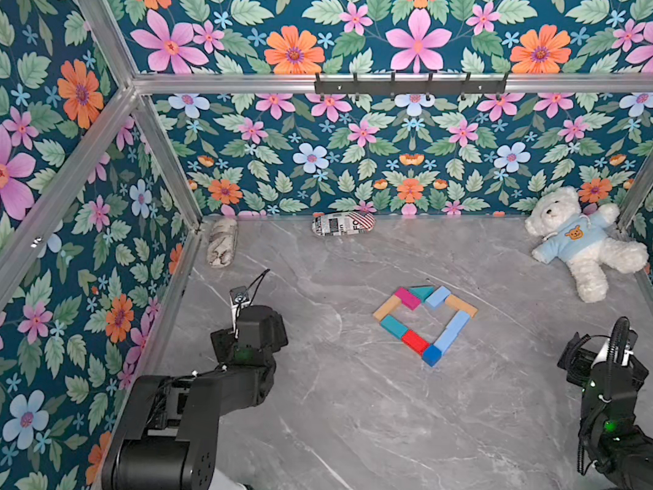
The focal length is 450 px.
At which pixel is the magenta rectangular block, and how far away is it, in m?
(408, 299), 1.050 m
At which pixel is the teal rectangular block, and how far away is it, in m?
(391, 323), 1.017 m
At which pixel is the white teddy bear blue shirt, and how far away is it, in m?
(574, 234), 1.071 m
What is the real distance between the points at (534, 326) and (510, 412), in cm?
21.2
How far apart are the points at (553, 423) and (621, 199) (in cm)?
67.1
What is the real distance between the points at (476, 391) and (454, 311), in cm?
19.1
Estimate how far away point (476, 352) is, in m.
0.973
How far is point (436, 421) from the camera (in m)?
0.882
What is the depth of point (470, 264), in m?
1.125
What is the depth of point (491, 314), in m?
1.035
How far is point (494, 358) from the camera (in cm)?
96.5
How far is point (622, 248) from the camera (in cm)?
100.3
